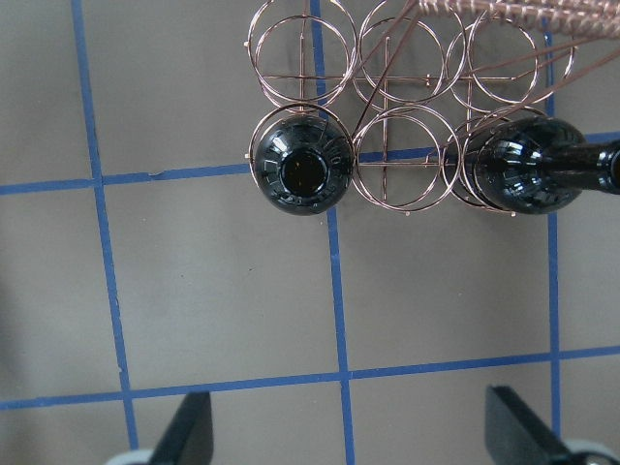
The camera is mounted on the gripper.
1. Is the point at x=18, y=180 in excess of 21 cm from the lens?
Yes.
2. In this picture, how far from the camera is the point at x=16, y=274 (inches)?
19.2 in.
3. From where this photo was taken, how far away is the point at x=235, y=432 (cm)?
51.2 cm.
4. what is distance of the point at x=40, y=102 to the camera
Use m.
0.465 m.
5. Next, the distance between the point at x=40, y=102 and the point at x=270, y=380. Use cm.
38.7 cm.
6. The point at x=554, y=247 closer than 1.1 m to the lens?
Yes.
